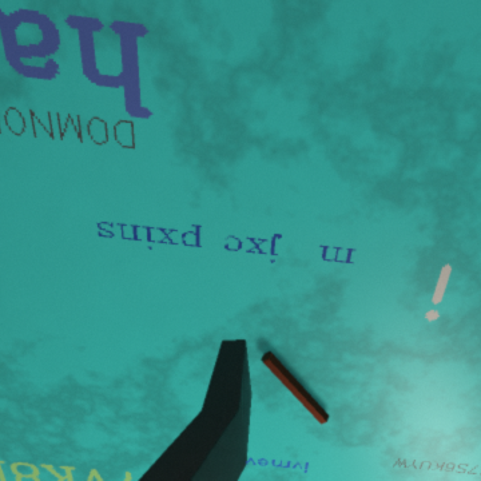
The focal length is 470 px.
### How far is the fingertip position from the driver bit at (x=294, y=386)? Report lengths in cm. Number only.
9.1

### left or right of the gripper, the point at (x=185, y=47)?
left

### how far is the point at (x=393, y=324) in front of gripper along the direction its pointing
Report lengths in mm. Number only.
55

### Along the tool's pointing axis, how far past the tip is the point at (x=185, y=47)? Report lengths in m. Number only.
0.062

